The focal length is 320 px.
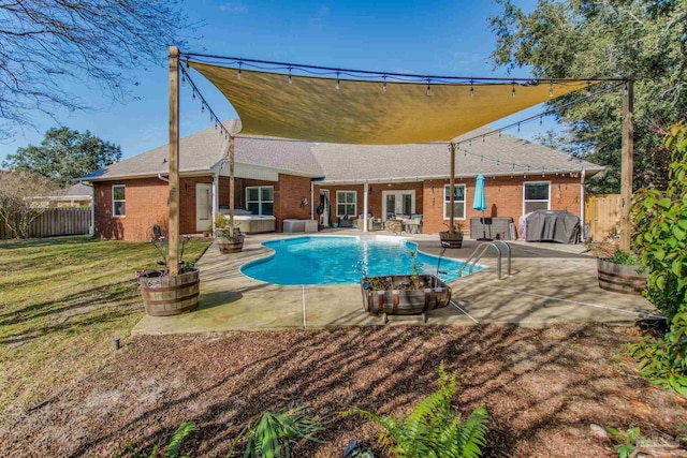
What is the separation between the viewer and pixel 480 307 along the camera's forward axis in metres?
4.30

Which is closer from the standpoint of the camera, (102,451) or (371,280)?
(102,451)

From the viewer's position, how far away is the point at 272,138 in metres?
7.30

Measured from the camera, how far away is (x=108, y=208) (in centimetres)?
1464

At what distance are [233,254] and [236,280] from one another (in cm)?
324

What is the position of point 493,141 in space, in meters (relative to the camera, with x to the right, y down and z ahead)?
(7.69, -4.52, 16.39)

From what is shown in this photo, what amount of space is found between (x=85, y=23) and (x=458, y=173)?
13220mm

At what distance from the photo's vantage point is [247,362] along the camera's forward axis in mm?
2852

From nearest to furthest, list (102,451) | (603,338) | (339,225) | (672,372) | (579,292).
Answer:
(102,451)
(672,372)
(603,338)
(579,292)
(339,225)

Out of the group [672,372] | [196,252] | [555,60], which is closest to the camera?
[672,372]

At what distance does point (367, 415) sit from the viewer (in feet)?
6.51

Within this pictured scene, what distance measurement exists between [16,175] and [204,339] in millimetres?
19373

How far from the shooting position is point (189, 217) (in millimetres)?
13773

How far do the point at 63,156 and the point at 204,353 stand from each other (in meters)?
52.9

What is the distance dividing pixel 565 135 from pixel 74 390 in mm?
26423

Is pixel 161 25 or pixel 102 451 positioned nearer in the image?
pixel 102 451

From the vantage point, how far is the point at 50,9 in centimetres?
489

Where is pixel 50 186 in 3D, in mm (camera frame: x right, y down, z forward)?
(-15349, -2253, 16750)

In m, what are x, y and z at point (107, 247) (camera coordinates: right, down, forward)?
(-8.47, 0.66, 11.48)

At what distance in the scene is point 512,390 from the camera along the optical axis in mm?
2393

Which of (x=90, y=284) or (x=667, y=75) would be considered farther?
(x=667, y=75)

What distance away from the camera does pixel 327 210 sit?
19.3m

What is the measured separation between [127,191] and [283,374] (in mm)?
15029
